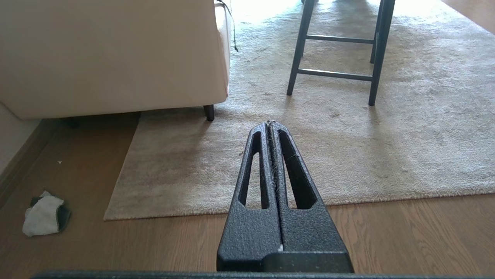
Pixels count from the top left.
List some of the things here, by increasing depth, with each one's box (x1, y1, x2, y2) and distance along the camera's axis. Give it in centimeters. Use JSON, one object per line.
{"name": "beige sofa", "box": [0, 0, 230, 121], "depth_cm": 79.8}
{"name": "crumpled grey cloth", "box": [22, 191, 70, 237], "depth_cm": 81.5}
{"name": "beige rug", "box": [104, 0, 495, 220], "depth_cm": 97.7}
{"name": "black stool", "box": [287, 0, 395, 106], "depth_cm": 105.4}

